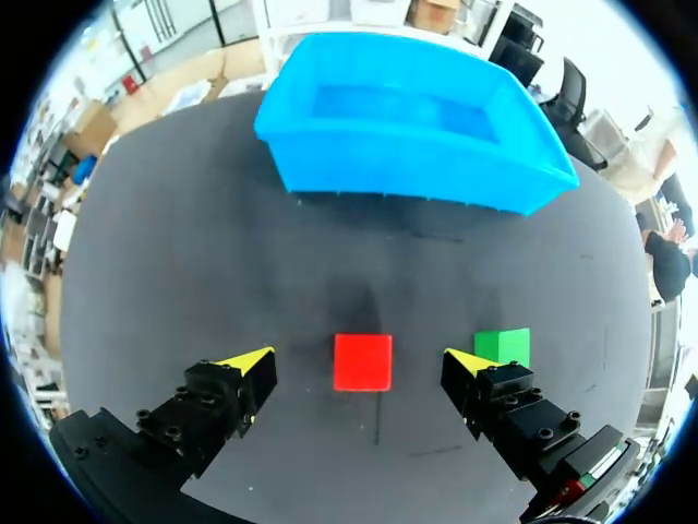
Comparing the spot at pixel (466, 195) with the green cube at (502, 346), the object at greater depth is the spot at pixel (466, 195).
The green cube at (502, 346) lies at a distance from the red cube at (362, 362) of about 9 cm.
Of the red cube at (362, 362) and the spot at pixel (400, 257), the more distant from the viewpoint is the spot at pixel (400, 257).
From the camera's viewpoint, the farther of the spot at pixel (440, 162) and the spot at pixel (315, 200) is the spot at pixel (315, 200).
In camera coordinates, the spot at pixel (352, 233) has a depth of 16 cm.
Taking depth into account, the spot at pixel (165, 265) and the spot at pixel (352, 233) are 16 cm apart.
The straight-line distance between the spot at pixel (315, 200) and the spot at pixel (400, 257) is 7 cm.
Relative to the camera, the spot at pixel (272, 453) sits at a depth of 11 cm.
